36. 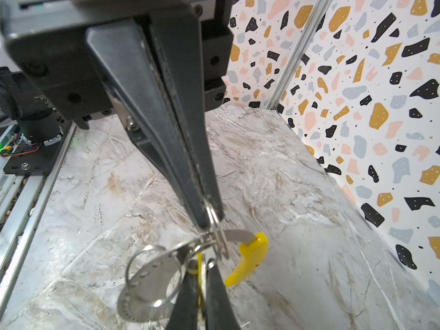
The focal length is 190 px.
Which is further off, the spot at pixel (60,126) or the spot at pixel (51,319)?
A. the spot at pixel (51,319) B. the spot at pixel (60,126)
B.

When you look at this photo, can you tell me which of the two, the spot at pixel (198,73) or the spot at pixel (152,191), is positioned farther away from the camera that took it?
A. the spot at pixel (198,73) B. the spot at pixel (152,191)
B.

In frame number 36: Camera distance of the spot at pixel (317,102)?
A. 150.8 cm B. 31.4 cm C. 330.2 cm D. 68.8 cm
D.

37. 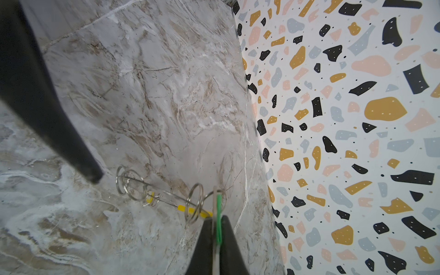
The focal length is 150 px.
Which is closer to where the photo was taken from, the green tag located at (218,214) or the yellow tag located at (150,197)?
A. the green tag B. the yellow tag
A.

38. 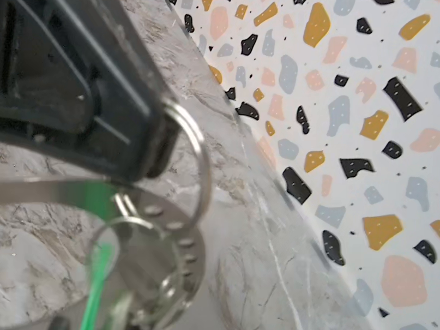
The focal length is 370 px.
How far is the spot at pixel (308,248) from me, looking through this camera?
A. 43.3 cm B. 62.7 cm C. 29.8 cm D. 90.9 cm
B.

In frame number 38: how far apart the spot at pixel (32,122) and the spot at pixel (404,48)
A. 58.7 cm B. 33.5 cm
A.

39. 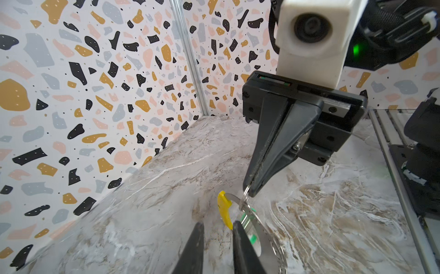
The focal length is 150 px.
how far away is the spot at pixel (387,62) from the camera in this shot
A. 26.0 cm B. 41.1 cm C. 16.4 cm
C.

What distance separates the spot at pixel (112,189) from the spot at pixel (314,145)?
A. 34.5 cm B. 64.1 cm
B.

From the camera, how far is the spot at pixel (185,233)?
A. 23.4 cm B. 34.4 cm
B.

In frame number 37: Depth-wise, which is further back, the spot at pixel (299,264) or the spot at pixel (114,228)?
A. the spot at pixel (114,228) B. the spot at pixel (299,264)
B.

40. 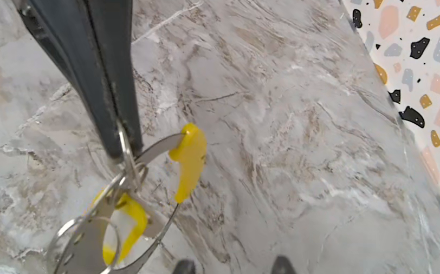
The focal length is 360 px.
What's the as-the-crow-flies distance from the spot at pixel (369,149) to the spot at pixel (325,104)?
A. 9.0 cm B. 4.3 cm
A.

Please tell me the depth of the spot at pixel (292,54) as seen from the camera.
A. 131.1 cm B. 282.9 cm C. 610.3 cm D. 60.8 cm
D.

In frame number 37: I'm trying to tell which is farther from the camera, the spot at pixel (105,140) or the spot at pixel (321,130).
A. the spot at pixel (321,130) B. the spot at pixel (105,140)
A.

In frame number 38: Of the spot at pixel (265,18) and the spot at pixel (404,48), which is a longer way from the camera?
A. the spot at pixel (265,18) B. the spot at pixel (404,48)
A.

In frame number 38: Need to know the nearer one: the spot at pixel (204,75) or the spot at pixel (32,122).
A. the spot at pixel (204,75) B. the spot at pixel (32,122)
B.

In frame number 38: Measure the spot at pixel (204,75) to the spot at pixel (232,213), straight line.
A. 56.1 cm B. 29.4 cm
B.

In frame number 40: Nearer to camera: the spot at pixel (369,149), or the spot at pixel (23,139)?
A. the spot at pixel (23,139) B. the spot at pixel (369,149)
A.

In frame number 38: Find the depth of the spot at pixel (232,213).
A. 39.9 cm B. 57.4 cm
B.

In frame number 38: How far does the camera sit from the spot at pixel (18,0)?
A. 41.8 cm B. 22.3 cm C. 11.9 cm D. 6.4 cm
D.

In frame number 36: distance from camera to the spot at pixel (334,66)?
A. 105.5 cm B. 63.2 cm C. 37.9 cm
B.

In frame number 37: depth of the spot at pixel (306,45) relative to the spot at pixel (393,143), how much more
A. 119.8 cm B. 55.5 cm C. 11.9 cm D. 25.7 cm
C.

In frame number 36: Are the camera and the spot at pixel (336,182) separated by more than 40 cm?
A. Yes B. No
A.

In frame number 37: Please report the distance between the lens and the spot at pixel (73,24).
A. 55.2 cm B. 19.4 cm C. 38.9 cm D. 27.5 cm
D.

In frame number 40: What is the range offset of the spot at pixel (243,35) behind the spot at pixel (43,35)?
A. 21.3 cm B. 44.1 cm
B.

